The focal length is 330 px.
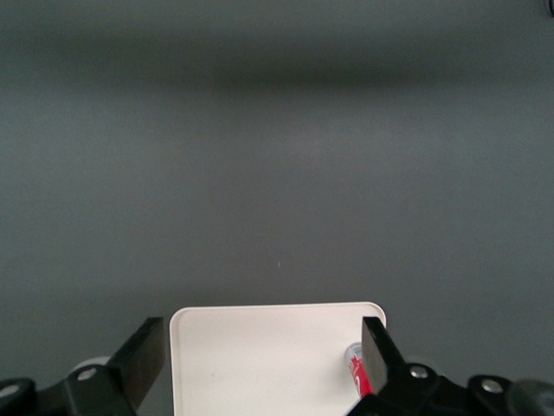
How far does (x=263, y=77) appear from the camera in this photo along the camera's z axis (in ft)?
1.743

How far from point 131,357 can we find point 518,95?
667 millimetres

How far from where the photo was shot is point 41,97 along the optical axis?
51.8 centimetres

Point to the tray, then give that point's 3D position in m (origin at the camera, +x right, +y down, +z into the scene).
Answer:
(277, 308), at (-0.006, 0.166, 0.553)

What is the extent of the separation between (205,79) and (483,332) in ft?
2.068

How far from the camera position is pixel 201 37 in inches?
20.64

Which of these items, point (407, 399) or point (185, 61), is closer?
point (407, 399)

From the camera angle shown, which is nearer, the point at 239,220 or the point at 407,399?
the point at 407,399

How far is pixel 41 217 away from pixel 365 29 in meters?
0.601

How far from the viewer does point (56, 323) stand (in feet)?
1.773

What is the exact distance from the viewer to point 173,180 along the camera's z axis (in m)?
0.534

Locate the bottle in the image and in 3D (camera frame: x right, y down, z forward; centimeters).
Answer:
[356, 369], at (11.7, 25.0, 51.4)

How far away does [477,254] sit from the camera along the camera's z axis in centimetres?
56.1

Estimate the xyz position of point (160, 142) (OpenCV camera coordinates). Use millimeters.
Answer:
(-192, -105, 530)

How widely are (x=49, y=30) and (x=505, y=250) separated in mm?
821

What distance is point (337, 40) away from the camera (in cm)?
53.3

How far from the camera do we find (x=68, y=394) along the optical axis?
0.088 m

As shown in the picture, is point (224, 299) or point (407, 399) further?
point (224, 299)

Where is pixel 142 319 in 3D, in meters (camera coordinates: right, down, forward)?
(-0.227, 0.182, 0.545)
